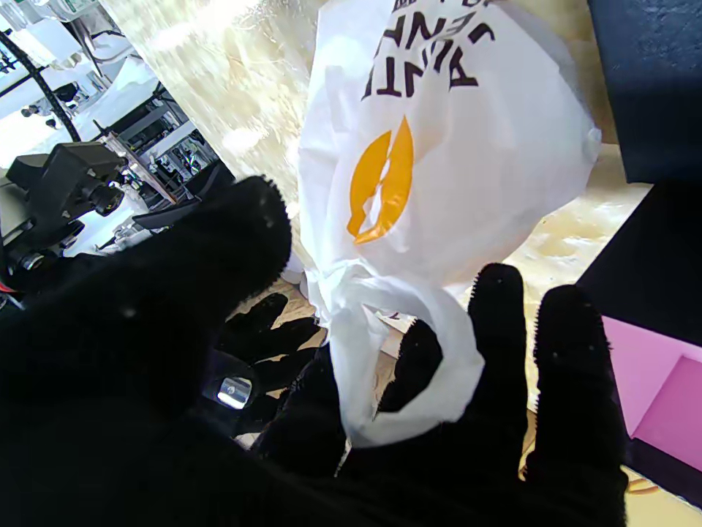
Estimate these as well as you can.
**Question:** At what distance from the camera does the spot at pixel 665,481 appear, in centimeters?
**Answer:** about 18.2 cm

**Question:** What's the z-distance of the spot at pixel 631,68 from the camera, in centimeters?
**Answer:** about 12.2 cm

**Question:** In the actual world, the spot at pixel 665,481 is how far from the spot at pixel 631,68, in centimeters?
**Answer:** about 18.4 cm

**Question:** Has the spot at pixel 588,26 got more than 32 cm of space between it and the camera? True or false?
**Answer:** false

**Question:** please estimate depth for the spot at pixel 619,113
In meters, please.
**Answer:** about 0.135 m

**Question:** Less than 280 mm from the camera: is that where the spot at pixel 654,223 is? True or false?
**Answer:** true

